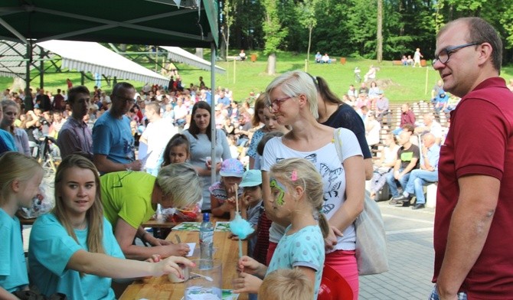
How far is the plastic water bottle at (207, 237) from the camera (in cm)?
349.4
